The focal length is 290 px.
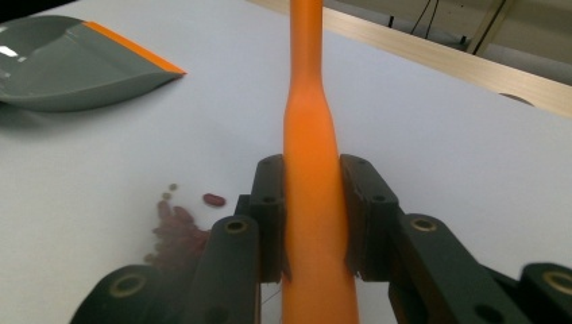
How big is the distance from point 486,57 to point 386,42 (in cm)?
115.3

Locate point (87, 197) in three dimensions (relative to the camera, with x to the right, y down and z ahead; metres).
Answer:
(-0.140, 0.026, 0.205)

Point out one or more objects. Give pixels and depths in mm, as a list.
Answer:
- brush (310, 122): 93 mm
- grey dustpan (60, 69): 303 mm

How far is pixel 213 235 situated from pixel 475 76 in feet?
1.24

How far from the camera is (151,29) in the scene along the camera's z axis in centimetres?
36.5

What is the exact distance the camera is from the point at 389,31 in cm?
40.7

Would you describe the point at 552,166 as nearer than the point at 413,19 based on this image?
Yes

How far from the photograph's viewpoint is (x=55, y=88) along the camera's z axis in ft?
0.92

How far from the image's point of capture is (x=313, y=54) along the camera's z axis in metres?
0.10

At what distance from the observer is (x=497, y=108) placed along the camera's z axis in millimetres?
272

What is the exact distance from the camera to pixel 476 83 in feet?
1.08

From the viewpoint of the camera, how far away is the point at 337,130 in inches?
9.96

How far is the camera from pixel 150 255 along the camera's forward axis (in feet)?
0.59

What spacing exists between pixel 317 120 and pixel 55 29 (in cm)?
39.9

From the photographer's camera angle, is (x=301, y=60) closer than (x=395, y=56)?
Yes

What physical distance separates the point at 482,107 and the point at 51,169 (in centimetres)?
37.1

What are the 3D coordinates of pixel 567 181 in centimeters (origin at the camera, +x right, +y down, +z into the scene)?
(21.3, 1.5, 22.0)

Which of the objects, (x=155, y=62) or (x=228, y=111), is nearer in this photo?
(x=228, y=111)
